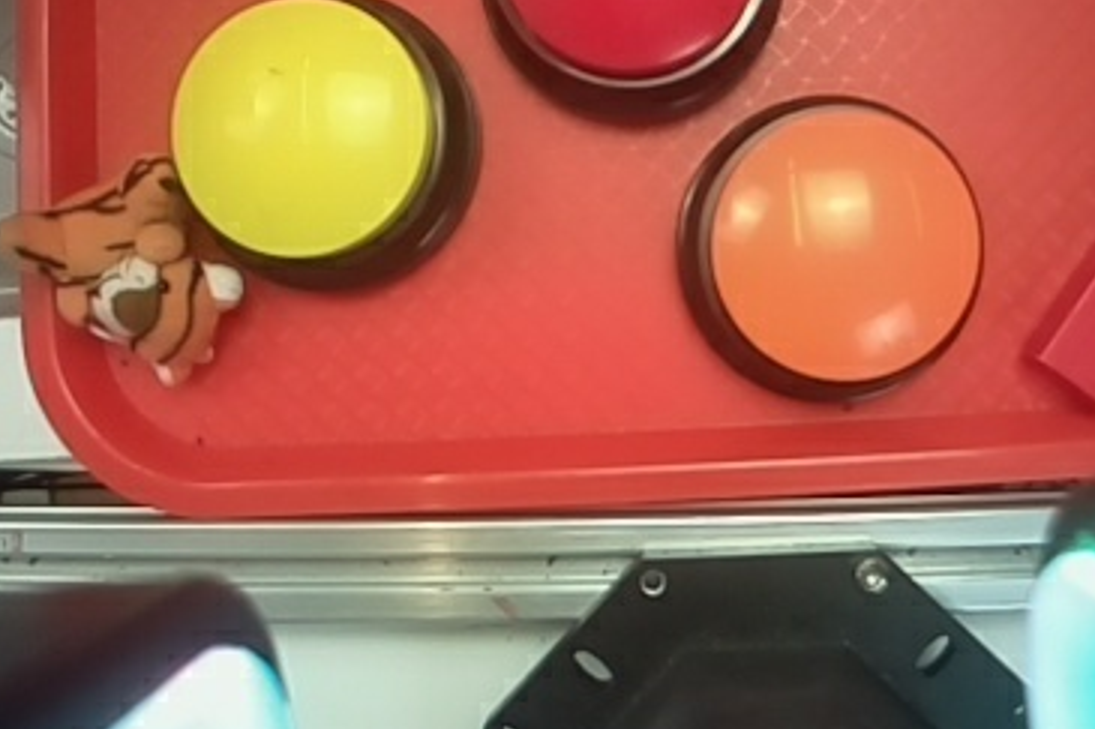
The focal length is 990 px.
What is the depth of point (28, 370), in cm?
29.2
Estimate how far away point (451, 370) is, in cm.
30.1
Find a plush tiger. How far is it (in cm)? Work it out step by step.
Location: (109, 247)
Edges: (79, 196), (187, 377)
Size in the image = sqrt((187 - 79)^2 + (377 - 196)^2) = 211 px
Actual size ≈ 6.3 cm
Distance = focal length * actual size / size in the image = 990 * 6.3 / 211 = 29.6 cm
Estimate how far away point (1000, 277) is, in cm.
30.5
